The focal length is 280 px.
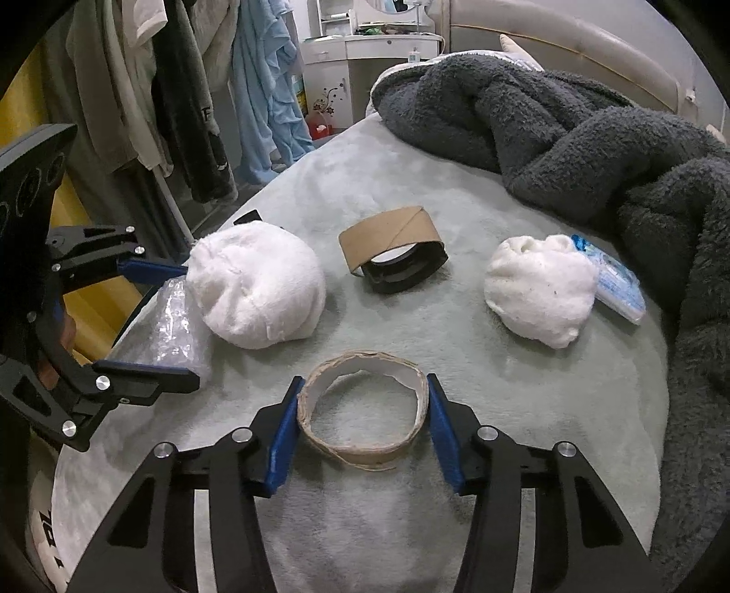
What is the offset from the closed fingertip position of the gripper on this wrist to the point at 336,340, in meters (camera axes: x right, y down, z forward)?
(-0.015, -0.020, 0.010)

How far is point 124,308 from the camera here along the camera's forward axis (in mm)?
632

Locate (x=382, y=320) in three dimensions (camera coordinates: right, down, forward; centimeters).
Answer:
(0.9, 0.7, 14.5)

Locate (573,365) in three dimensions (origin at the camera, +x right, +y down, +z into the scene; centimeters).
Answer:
(11.2, 3.1, 11.8)

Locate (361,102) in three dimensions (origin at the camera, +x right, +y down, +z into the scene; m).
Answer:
(-0.020, -1.231, 1.360)

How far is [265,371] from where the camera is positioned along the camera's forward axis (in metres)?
0.130

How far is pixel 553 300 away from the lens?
108 mm

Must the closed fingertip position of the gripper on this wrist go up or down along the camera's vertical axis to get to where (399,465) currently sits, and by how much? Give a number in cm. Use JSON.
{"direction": "down", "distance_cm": 2.7}

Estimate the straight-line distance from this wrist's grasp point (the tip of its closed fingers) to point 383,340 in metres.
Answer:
0.023

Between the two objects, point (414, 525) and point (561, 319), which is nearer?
point (414, 525)

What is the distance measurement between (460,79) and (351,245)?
222 millimetres

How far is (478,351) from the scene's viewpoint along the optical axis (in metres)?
0.130

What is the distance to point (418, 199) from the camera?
217 mm

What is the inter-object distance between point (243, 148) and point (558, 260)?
1.176 m

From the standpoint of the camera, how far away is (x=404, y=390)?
121mm

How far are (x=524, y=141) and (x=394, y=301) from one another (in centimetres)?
20.3

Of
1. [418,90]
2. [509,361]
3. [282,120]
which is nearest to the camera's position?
[509,361]

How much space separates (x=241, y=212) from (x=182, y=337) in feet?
0.582

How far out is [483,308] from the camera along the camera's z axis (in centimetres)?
14.6

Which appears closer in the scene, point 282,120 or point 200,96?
point 200,96

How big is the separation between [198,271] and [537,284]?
6.33 inches

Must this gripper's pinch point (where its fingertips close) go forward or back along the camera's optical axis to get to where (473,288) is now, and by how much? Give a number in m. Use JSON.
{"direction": "forward", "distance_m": 0.026}

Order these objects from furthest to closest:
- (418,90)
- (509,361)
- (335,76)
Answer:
(335,76)
(418,90)
(509,361)

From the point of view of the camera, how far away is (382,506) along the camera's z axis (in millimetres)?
90

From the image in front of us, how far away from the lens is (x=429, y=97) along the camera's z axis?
9.11 inches

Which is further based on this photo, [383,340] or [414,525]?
[383,340]

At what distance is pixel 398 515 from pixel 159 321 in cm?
14.7
